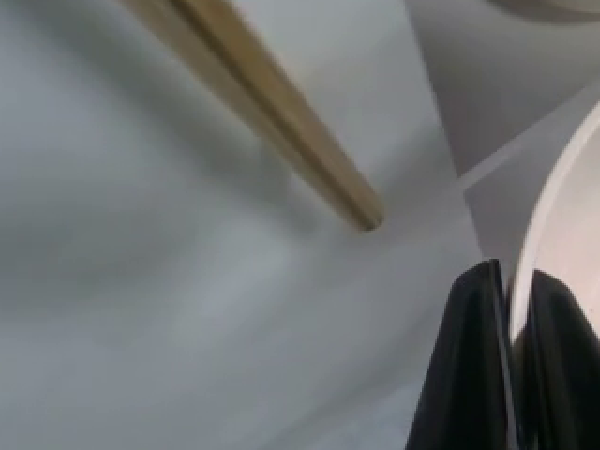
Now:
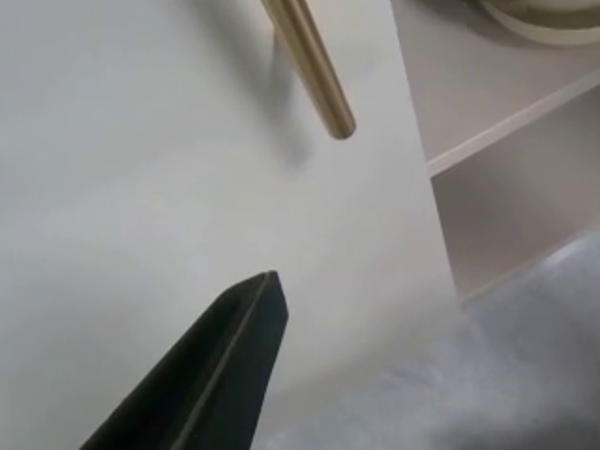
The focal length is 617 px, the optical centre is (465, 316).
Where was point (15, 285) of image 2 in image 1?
out of view
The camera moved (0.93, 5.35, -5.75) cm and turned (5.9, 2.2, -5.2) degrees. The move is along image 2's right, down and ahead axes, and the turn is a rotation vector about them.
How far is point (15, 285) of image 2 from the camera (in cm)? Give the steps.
Match in image 1: out of view, so can't triangulate
Estimated depth ~ 24.5 cm
